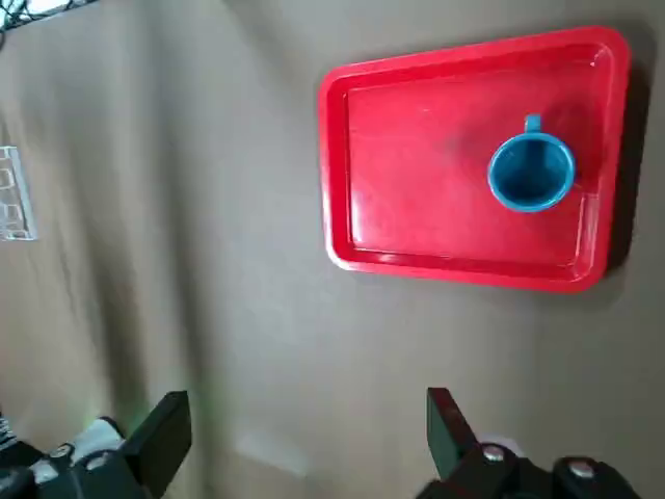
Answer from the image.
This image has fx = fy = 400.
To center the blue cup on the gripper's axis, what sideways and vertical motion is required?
Right 22.7cm and up 11.2cm.

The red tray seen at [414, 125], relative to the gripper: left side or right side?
Right.

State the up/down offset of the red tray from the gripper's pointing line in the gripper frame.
Up 17.0cm.

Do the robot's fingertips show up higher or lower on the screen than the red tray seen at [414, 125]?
Lower.

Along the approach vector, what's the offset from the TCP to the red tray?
Approx. 36.7cm.

